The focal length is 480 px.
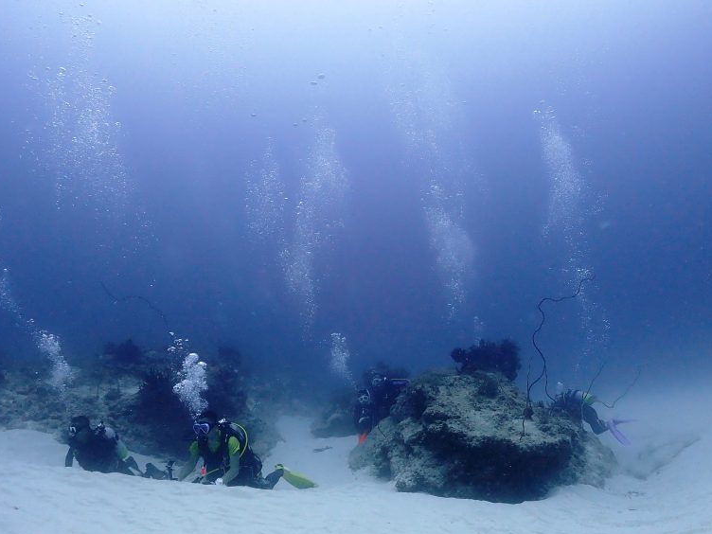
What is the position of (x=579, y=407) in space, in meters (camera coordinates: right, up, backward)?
(5.03, -3.11, -10.82)

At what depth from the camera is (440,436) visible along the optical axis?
23.0ft

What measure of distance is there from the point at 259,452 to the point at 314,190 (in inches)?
773

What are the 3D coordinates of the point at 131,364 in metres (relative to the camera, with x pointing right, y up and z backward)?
(-6.67, -2.83, -14.87)

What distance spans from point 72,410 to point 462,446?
29.5 ft

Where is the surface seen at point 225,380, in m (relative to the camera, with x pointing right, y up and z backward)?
(-3.28, -2.82, -12.61)

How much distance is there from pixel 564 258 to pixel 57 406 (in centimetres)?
6587

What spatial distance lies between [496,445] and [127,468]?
240 inches

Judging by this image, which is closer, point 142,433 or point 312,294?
point 142,433

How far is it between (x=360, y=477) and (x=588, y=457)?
374 centimetres

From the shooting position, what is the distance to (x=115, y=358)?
1547cm

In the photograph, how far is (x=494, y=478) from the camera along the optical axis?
6.55 m

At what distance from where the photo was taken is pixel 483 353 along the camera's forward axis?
12.3 meters

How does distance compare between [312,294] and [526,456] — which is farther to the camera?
[312,294]

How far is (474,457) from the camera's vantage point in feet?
21.9

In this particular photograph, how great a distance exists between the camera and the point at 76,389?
1297 cm

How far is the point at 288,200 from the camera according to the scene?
68563 mm

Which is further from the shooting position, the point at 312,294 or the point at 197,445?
the point at 312,294

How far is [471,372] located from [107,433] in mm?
6435

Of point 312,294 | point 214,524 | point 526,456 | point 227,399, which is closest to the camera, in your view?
point 214,524

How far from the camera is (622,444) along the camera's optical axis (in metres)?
10.6

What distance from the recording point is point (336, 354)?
26.9 m

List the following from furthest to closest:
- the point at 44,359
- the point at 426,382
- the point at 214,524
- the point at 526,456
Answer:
the point at 44,359, the point at 426,382, the point at 526,456, the point at 214,524
